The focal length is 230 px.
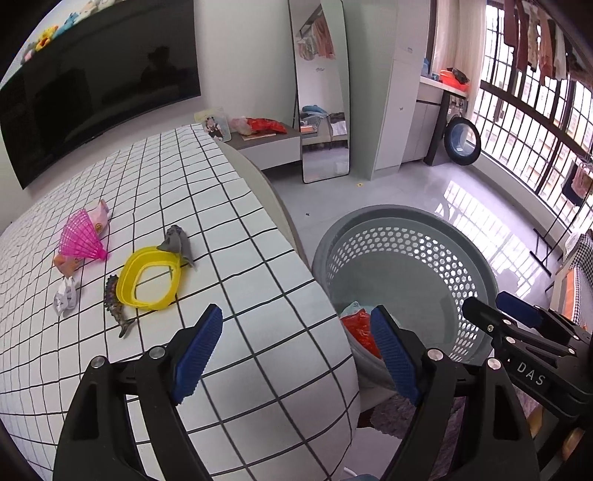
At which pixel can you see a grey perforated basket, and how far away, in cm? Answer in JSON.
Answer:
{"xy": [460, 255], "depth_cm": 29.1}

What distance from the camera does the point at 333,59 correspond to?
3.676ft

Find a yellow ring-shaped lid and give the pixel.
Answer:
(148, 278)

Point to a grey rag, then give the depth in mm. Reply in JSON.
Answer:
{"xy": [178, 242], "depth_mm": 193}

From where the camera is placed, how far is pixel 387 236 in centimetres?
35.5

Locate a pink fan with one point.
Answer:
(83, 239)

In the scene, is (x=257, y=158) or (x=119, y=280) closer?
(x=119, y=280)

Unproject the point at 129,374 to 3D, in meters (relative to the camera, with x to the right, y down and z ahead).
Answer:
(-0.062, 0.048, 0.057)

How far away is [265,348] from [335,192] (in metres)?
1.503

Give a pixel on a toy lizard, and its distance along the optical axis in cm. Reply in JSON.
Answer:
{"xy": [115, 307], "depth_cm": 16.4}

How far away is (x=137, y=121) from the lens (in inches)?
37.35

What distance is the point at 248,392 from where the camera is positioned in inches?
5.49

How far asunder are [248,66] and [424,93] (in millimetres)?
1404

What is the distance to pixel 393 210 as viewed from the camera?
1.055ft

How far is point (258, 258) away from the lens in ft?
0.723

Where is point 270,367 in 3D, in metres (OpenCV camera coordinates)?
(-0.020, 0.090, 0.153)

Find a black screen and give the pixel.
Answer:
(93,85)

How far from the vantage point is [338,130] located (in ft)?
4.930

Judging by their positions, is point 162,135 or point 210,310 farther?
point 162,135

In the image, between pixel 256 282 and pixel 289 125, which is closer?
pixel 256 282

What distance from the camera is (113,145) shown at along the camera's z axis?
0.947 meters

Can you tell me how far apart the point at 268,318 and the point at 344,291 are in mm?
253

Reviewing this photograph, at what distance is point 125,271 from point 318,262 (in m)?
0.214
